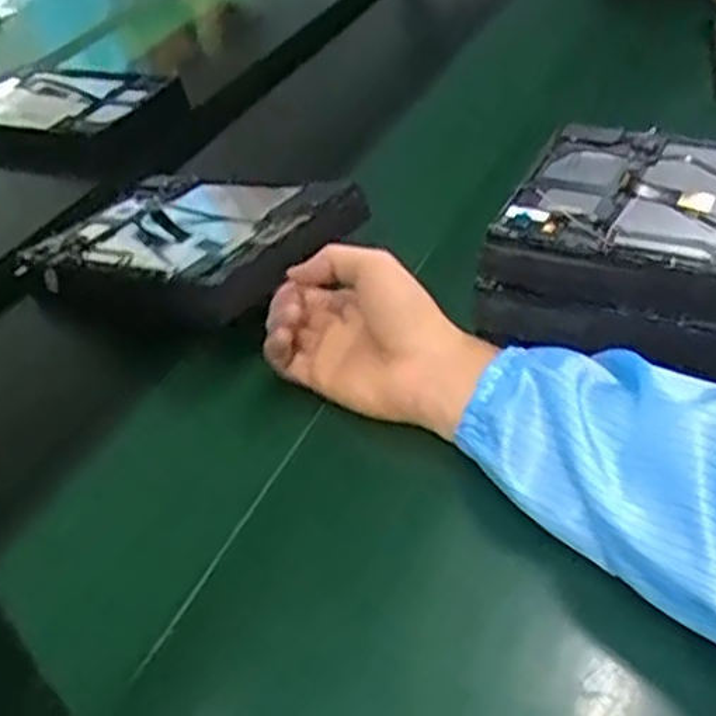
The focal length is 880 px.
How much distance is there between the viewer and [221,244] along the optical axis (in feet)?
1.982

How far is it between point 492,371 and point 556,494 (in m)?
0.078

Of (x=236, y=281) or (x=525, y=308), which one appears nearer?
(x=525, y=308)

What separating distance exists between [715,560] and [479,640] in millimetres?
114

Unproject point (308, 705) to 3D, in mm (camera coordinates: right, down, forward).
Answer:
(-22, 154, 391)

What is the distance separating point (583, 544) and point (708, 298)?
13.8cm

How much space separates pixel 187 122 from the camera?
954 mm

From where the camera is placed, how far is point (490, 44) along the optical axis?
141.7 cm

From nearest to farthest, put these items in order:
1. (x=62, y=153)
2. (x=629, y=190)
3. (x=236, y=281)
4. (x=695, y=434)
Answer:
(x=695, y=434) → (x=629, y=190) → (x=236, y=281) → (x=62, y=153)

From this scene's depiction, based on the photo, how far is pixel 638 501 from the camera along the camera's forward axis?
384 mm

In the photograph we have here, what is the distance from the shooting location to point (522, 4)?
4.405 ft

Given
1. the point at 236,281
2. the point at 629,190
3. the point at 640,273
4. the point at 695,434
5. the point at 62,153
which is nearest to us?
the point at 695,434

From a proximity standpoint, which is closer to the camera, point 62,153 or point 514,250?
point 514,250

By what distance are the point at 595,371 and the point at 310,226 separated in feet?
0.729

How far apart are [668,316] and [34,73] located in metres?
0.801

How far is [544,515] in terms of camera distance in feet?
1.400

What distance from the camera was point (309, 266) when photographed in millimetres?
530

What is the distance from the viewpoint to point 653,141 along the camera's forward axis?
0.537m

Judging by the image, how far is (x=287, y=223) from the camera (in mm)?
593

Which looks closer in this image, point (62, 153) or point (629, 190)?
point (629, 190)

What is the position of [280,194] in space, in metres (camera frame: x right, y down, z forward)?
(-0.059, -0.125, 0.675)

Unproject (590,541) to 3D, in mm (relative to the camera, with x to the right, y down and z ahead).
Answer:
(110, 87, 413)

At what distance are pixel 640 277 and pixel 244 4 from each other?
146.6cm
